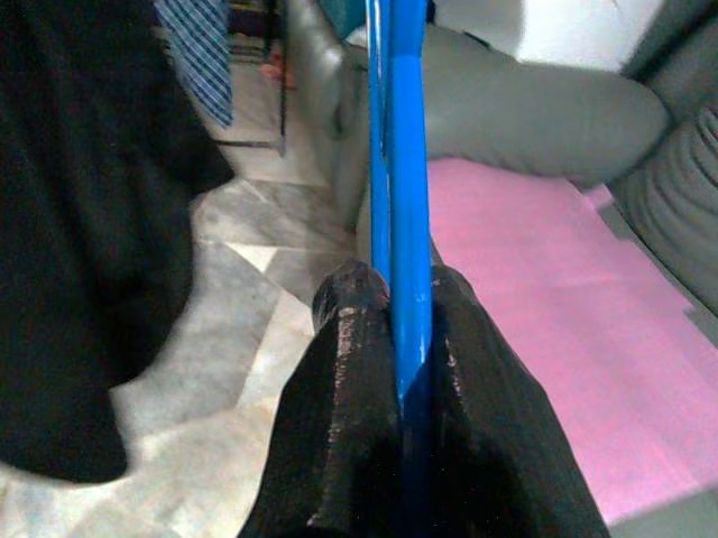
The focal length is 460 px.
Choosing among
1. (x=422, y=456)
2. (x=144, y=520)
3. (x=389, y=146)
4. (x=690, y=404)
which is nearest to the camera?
(x=422, y=456)

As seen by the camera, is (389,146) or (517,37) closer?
(389,146)

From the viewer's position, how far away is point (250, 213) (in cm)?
124.4

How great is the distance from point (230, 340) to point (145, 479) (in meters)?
0.299

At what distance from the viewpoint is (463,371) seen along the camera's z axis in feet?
0.200

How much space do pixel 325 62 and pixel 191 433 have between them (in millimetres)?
884

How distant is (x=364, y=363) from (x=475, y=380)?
15 mm

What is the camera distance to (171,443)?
793 millimetres

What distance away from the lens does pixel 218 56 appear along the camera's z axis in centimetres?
86.6

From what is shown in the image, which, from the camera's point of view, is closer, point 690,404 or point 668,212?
point 690,404

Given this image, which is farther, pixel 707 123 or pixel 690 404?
pixel 707 123

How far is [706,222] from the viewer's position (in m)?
0.717

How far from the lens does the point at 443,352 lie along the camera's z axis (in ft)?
0.213

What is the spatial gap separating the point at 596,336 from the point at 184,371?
28.87 inches

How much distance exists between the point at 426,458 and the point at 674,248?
84.7 centimetres

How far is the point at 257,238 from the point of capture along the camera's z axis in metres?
1.181

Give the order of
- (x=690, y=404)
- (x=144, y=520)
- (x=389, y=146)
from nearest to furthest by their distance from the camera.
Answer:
(x=389, y=146) → (x=690, y=404) → (x=144, y=520)

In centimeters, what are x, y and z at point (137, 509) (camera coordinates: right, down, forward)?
(-35.9, 38.9, 71.7)

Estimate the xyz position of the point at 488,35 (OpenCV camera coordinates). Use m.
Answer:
(0.245, -0.446, 0.862)

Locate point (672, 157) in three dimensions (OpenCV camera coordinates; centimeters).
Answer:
(54.9, -19.3, 79.1)

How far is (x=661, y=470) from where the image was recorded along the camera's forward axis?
0.466m

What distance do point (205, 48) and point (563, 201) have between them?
713 millimetres

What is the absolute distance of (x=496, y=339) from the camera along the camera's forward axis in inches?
2.64
